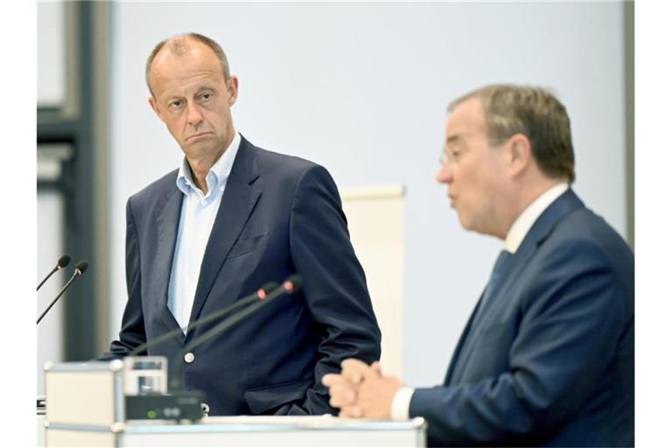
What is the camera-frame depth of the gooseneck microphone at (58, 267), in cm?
572.9
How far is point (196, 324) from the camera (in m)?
4.82
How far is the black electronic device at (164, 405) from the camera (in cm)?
439.5
